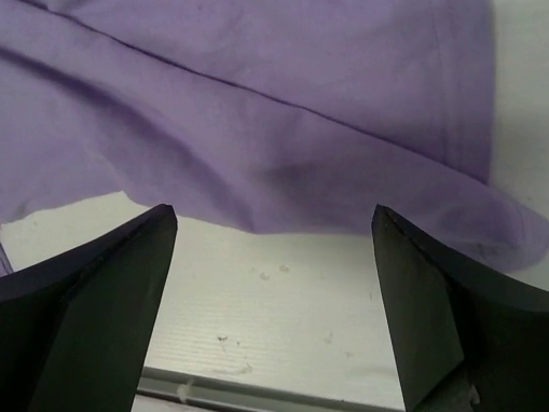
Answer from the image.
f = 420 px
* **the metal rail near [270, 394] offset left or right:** 0.009 m left.
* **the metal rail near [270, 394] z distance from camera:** 0.299 m.
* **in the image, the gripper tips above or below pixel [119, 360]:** Above.
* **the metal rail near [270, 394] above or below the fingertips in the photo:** Below.
